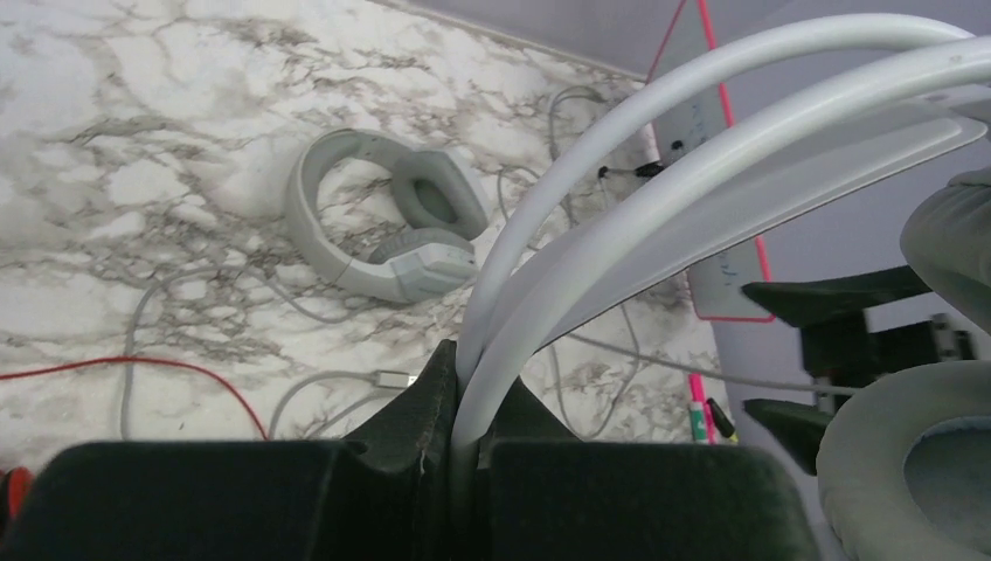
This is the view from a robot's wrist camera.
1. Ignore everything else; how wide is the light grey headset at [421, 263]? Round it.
About 19 cm, judging by the image.
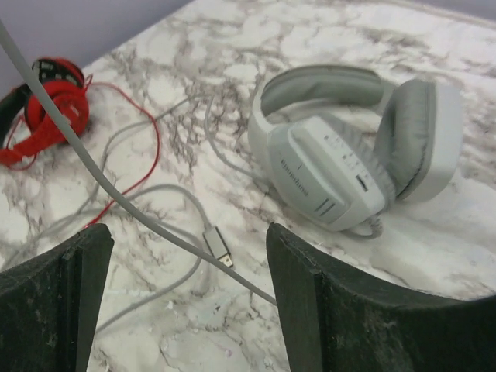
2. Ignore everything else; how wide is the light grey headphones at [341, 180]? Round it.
About 18 cm, judging by the image.
